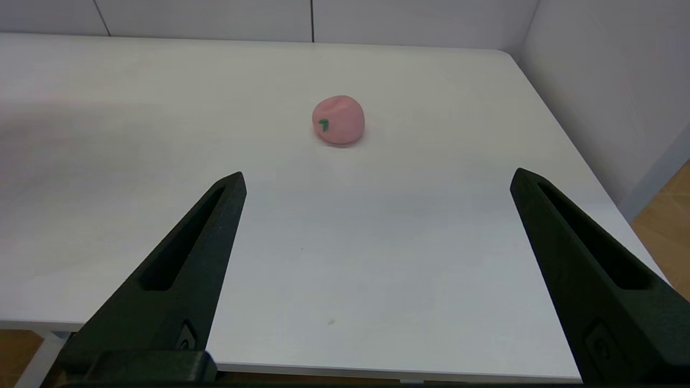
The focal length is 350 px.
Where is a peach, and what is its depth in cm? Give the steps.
Pixel: (338, 119)
Edges: (312, 120), (364, 120)
Apparent size = 364 − 312 = 52 px
Actual size ≈ 6.3 cm
Distance from the camera = focal length × actual size ÷ apparent size = 350 × 6.3 ÷ 52 = 42.4 cm
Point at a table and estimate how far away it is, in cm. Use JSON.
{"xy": [162, 162], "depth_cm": 39.8}
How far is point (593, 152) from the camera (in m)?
0.437
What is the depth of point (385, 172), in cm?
38.9
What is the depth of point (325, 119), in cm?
41.1
